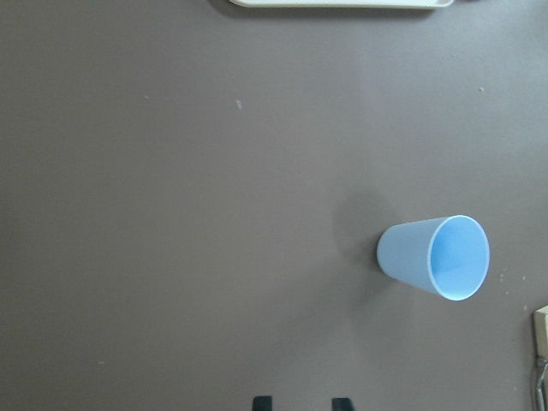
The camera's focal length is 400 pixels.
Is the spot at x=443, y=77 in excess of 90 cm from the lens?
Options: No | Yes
No
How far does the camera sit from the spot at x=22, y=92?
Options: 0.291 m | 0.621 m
0.291 m
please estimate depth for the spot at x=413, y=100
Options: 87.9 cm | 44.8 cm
44.8 cm
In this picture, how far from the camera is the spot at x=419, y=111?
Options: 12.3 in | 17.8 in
17.8 in
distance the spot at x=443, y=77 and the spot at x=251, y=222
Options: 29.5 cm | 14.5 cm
29.5 cm
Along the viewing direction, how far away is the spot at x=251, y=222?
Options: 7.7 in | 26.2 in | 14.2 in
14.2 in
